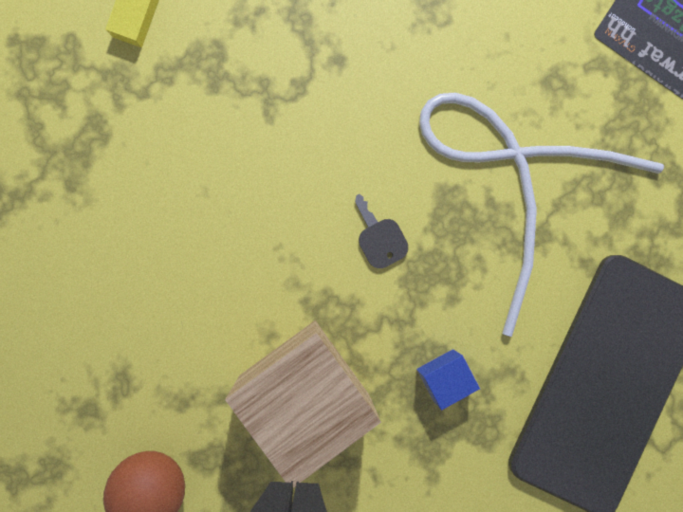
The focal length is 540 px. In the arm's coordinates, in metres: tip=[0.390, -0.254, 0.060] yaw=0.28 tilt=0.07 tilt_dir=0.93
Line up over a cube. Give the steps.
Cube: at (303, 404)
Where the gripper would land: (300, 397)
Gap right in the image ≈ 0.001 m
Gap up in the image ≈ -0.003 m
Image right, in the arm's axes = (cos(yaw), sin(yaw)) = (cos(0.28), sin(0.28)) = (0.961, 0.276)
Image up, in the arm's axes = (-sin(yaw), cos(yaw)) = (-0.276, 0.961)
Move = gap right × image right + gap up × image up = 0.001 × (0.961, 0.276) + (-0.003) × (-0.276, 0.961) = (0.002, -0.003) m
New position = tip + move = (0.390, -0.254) + (0.002, -0.003) = (0.392, -0.257) m
Length of the move = √(0.002² + (-0.003)²) = 0.004 m
Lined up already (within 0.02 m)? 0.004 < 0.02, so yes
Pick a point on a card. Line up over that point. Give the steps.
Card: at (648, 38)
Where the gripper would land: (300, 397)
Gap right in the image ≈ 0.209 m
Gap up in the image ≈ 0.217 m
Image right, in the arm's axes = (cos(yaw), sin(yaw)) = (cos(0.28), sin(0.28)) = (0.961, 0.276)
Image up, in the arm's axes = (-sin(yaw), cos(yaw)) = (-0.276, 0.961)
Move = gap right × image right + gap up × image up = 0.209 × (0.961, 0.276) + 0.217 × (-0.276, 0.961) = (0.141, 0.266) m
New position = tip + move = (0.390, -0.254) + (0.141, 0.266) = (0.531, 0.012) m
Length of the move = √(0.141² + 0.266²) = 0.301 m
Lined up already (within 0.02 m)? 0.301 ≥ 0.02, so no
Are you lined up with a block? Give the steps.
Block: at (448, 378)
Where the gripper would land: (300, 397)
Gap right in the image ≈ 0.084 m
Gap up in the image ≈ 0.004 m
Image right, in the arm's axes = (cos(yaw), sin(yaw)) = (cos(0.28), sin(0.28)) = (0.961, 0.276)
Image up, in the arm's axes = (-sin(yaw), cos(yaw)) = (-0.276, 0.961)
Move = gap right × image right + gap up × image up = 0.084 × (0.961, 0.276) + 0.004 × (-0.276, 0.961) = (0.080, 0.027) m
New position = tip + move = (0.390, -0.254) + (0.080, 0.027) = (0.470, -0.227) m
Length of the move = √(0.080² + 0.027²) = 0.084 m
Lined up (within 0.02 m)? 0.084 ≥ 0.02, so no
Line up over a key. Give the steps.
Key: at (380, 238)
Where the gripper would land: (300, 397)
Gap right in the image ≈ 0.044 m
Gap up in the image ≈ 0.084 m
Image right, in the arm's axes = (cos(yaw), sin(yaw)) = (cos(0.28), sin(0.28)) = (0.961, 0.276)
Image up, in the arm's axes = (-sin(yaw), cos(yaw)) = (-0.276, 0.961)
Move = gap right × image right + gap up × image up = 0.044 × (0.961, 0.276) + 0.084 × (-0.276, 0.961) = (0.019, 0.093) m
New position = tip + move = (0.390, -0.254) + (0.019, 0.093) = (0.409, -0.161) m
Length of the move = √(0.019² + 0.093²) = 0.095 m
Lined up already (within 0.02 m)? 0.095 ≥ 0.02, so no
